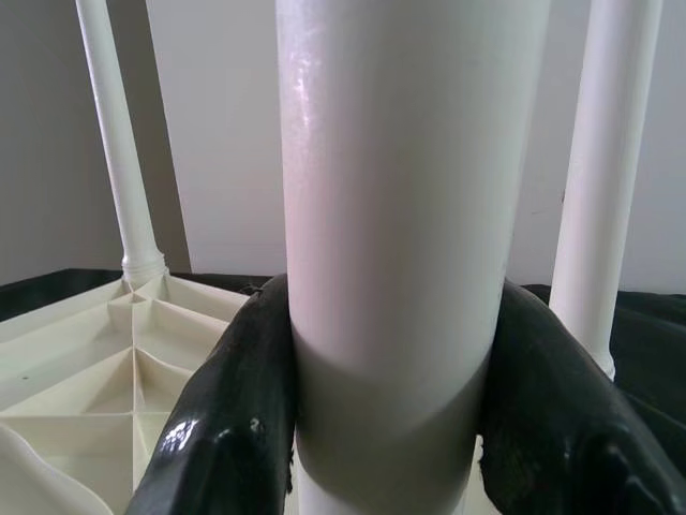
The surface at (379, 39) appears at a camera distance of 5.3 centimeters.
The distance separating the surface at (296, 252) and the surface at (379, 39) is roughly 3.2 centimeters.
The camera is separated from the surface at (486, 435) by 6.9 centimeters.
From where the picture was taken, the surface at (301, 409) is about 7.4 centimeters away.
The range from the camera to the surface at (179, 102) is 51.8 centimeters.
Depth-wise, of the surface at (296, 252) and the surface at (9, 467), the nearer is the surface at (296, 252).
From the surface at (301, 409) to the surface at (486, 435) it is 3.0 centimeters.
